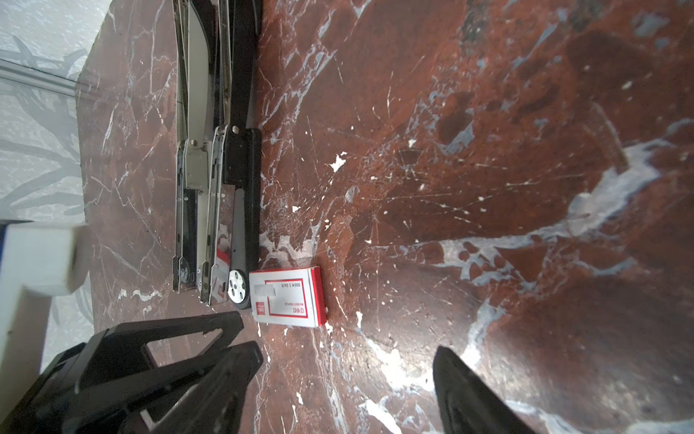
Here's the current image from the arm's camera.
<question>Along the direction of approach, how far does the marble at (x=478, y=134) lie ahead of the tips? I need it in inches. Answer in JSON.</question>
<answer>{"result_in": 2.6}</answer>
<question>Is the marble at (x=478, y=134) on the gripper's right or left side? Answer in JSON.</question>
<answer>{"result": "right"}</answer>
